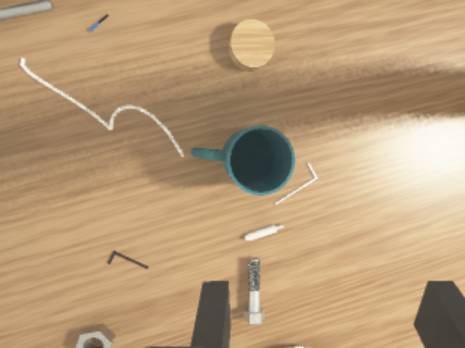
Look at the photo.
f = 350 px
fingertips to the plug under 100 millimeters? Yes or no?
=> No
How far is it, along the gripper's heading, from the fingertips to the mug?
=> About 331 millimeters
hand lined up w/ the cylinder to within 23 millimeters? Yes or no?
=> No
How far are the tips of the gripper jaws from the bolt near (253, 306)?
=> About 362 millimeters
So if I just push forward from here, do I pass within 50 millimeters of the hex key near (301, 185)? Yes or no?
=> No
